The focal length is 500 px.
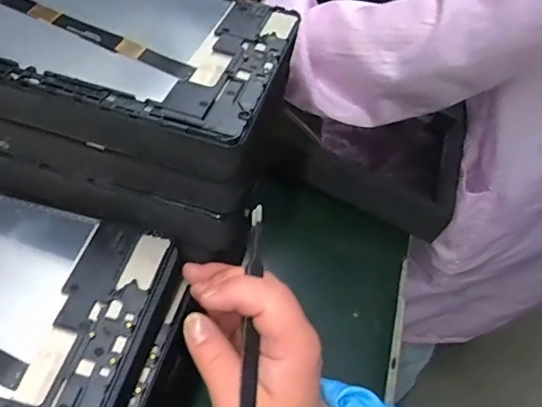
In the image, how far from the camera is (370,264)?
610mm

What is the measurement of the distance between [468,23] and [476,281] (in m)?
0.373

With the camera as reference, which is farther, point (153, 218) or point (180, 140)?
point (153, 218)

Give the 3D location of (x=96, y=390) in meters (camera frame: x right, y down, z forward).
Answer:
(-0.080, 0.086, 0.220)

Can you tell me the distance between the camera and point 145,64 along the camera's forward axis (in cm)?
27.4

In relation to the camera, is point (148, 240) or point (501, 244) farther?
point (501, 244)

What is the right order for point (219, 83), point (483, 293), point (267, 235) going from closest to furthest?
1. point (219, 83)
2. point (267, 235)
3. point (483, 293)

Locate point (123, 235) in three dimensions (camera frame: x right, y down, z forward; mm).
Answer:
(-86, 19, 283)

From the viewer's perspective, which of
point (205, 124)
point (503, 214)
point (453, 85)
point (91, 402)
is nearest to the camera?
point (91, 402)

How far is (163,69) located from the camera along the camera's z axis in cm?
27.4

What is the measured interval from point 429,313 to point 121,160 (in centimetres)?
59.3

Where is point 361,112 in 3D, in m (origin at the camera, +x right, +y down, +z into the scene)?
(0.085, -0.087, 0.486)

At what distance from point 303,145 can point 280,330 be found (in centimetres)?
31.2

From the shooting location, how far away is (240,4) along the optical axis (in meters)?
0.338

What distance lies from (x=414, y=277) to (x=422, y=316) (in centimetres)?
9.2

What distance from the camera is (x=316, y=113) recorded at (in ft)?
1.632

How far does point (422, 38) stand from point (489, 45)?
0.050 m

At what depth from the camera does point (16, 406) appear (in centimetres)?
20.9

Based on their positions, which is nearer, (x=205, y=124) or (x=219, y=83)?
(x=205, y=124)

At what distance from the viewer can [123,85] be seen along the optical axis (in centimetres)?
25.6

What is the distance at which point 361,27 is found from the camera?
44.5 cm

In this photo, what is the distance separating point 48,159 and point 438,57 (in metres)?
0.304

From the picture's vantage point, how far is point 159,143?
9.91 inches
